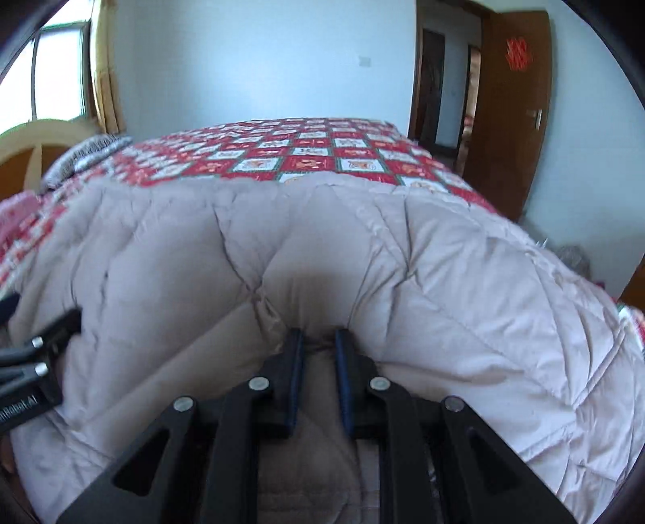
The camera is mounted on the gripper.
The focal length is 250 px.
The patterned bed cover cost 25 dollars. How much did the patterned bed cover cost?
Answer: The patterned bed cover cost 25 dollars.
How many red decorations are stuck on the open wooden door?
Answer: There is one red decoration on the door.
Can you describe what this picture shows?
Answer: A black gripper holds a puffy, pale quilted item in front of a bed with a red and white patterned cover, in a room with light walls, a bright window and an open brown door.
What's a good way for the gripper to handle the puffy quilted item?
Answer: Pinch a thick fold of the fabric gently and lift slowly so the stitching doesn't get pulled or snagged.
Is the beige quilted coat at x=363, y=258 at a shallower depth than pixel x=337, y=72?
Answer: Yes.
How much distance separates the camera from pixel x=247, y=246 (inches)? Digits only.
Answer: 5.6
